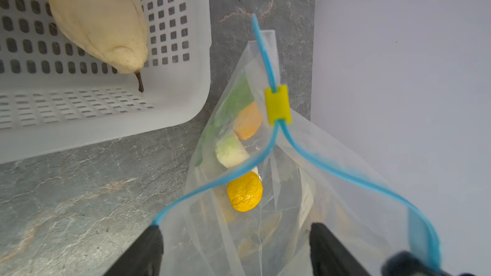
Looking down the gripper's axis, how far ahead of the tips is the beige pear? (in m)
=> 0.11
From the tips of the fingers, how far forward along the approach axis is the white basket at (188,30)? (in m)
=> 0.14
In the photo, does the white basket appear to the left of the hand?
=> yes
Which way and how far, horizontally and vertically, to line the fingers up with the beige pear? (in m) Count right and up as positive.
=> -0.10, +0.08
vertical gripper-frame offset to the white basket? (in m) Positive means up.
=> +0.07
